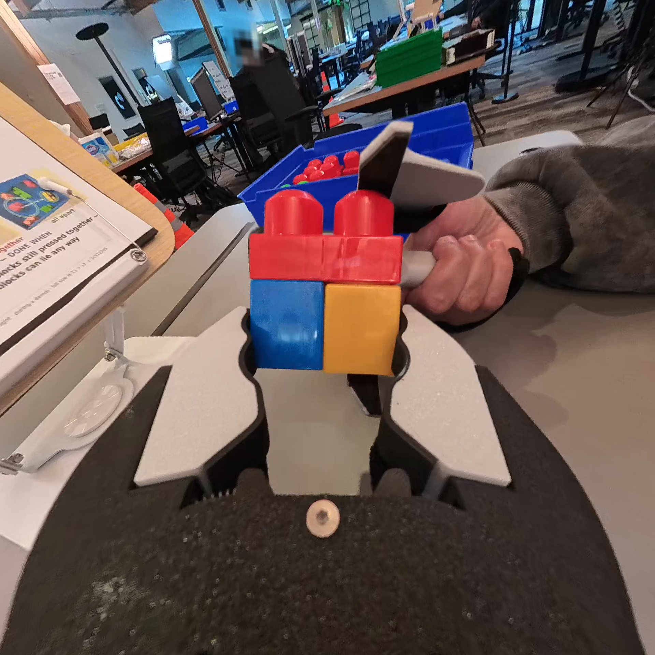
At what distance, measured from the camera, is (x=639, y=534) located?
0.137 meters

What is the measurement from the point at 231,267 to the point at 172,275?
14.1 cm

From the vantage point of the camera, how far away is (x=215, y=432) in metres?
0.068

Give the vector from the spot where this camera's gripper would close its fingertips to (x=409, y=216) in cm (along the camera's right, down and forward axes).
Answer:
(5.1, -5.8, 2.4)

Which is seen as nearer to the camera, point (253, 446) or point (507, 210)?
point (253, 446)

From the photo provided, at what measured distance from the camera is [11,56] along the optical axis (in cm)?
405.8

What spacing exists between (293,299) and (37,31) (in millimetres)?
7585

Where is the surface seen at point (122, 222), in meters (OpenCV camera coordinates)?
(-0.194, -0.099, 0.261)

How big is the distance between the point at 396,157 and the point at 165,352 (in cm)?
35.8

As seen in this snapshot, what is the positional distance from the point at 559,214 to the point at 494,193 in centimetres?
5.0

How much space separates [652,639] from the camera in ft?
0.379

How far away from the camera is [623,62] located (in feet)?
8.211

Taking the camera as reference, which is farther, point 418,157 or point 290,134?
point 290,134

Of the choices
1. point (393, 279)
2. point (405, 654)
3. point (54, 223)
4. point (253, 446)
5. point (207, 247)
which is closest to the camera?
point (405, 654)

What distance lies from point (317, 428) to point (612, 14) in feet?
20.220

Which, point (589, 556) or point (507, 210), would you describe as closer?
point (589, 556)

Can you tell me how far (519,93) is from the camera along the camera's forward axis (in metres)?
2.965

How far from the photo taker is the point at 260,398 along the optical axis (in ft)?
0.253

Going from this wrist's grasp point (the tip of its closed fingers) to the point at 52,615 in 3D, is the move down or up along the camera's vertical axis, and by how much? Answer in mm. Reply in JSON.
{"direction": "down", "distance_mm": 53}

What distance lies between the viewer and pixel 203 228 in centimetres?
68.4

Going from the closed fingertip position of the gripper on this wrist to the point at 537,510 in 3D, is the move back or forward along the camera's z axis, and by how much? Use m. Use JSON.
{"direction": "back", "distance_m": 0.089}

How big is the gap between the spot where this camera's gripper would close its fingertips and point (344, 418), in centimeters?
11.8

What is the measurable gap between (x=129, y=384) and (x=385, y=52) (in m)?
1.685

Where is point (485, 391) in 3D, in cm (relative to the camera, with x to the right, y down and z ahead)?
(4.6, 1.9, 8.0)

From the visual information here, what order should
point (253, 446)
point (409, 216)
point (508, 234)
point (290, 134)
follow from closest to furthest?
1. point (253, 446)
2. point (409, 216)
3. point (508, 234)
4. point (290, 134)

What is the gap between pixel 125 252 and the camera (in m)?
0.251

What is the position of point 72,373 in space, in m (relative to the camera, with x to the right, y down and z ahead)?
(-0.363, 0.065, 0.392)
